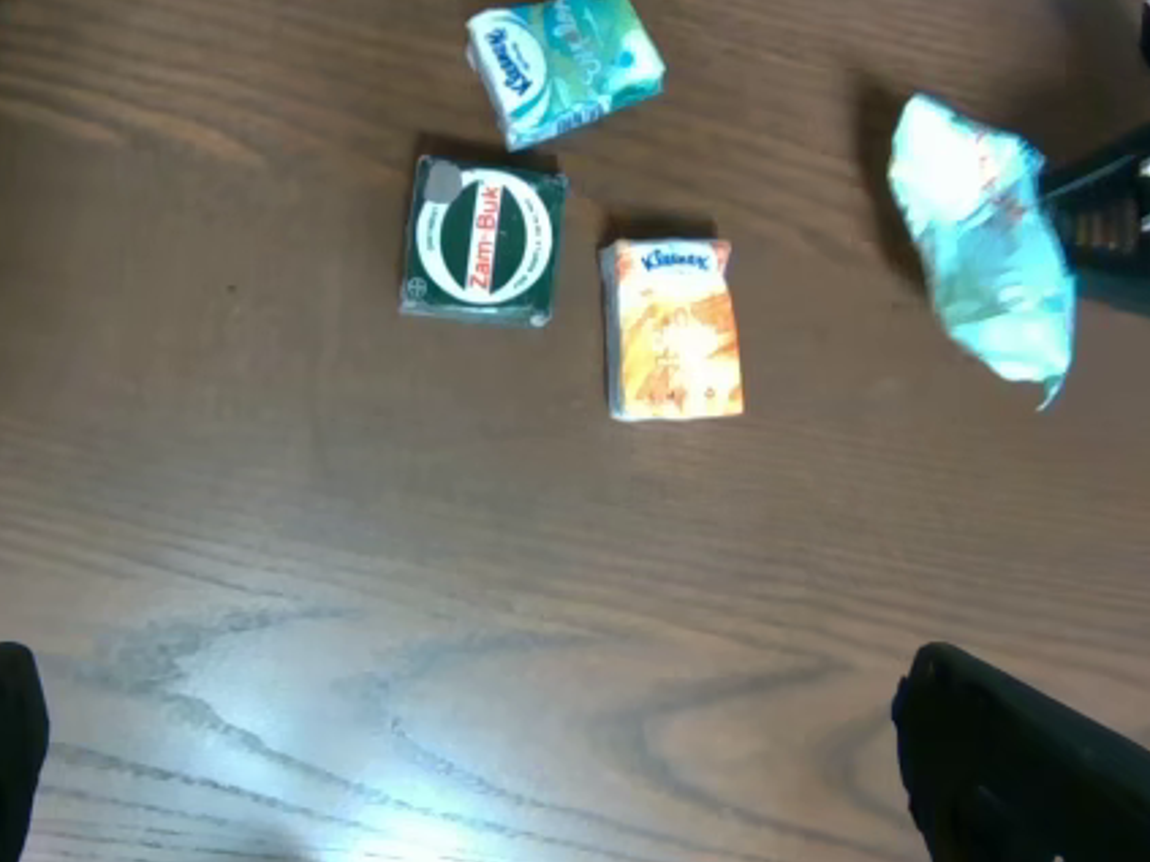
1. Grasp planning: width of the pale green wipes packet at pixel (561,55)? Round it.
Looks like 7 cm.
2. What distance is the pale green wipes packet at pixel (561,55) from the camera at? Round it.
It's 36 cm away.
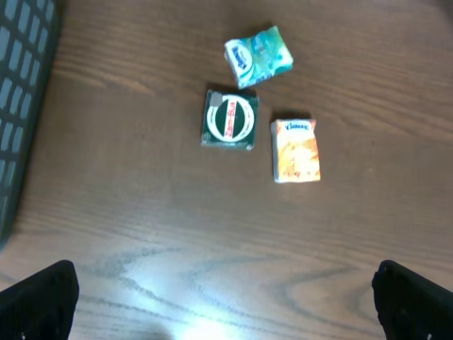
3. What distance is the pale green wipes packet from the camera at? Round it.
It's 36 cm away.
